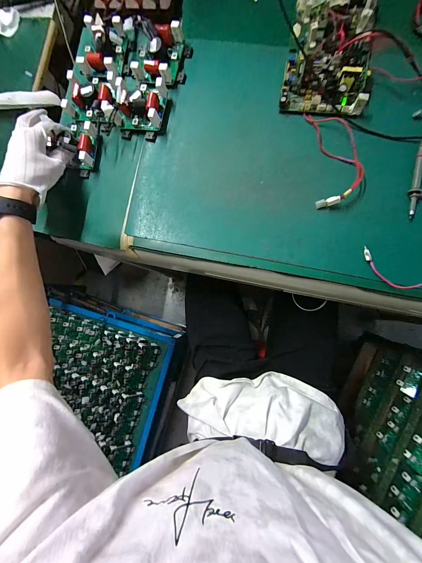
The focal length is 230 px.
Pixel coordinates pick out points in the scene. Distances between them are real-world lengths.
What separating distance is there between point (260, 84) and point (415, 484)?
37.74 inches

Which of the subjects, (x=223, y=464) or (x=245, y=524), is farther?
(x=223, y=464)

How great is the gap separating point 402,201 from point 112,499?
0.506m

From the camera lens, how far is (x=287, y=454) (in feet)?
1.329

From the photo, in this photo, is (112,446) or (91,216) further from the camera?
(112,446)

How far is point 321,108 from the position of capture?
0.366 m

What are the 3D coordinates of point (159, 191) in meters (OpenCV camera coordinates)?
(-0.089, -0.154, 0.396)

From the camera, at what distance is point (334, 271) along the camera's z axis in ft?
1.152

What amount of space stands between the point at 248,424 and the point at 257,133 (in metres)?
0.524

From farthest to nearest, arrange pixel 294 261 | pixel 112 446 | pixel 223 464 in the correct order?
1. pixel 112 446
2. pixel 294 261
3. pixel 223 464

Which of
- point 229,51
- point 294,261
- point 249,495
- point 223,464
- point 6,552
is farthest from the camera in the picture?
point 229,51

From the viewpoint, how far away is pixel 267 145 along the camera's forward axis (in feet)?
1.247

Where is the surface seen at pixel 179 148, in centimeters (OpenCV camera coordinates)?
(-5.3, -22.7, 39.7)

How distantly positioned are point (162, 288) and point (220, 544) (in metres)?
1.090

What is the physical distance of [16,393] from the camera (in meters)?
0.253

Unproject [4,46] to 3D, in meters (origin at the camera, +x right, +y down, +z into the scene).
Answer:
(-0.454, -0.516, 0.510)

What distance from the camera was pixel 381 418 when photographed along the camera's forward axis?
74.8cm

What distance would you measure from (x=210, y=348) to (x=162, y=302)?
0.714m

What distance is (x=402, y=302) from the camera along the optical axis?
35.5 centimetres

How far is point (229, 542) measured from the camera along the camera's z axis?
0.205 meters

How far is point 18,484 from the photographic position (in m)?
0.196

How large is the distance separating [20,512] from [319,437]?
0.474m

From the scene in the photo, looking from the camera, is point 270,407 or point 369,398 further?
point 369,398
